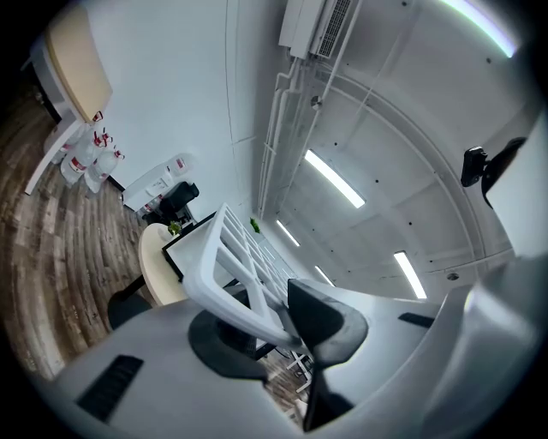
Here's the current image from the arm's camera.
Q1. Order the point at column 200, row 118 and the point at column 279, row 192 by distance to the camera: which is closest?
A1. point at column 200, row 118

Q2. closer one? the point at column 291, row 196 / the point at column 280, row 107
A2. point at column 280, row 107

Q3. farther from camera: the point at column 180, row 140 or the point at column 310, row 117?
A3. point at column 310, row 117

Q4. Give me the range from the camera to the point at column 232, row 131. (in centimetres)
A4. 216

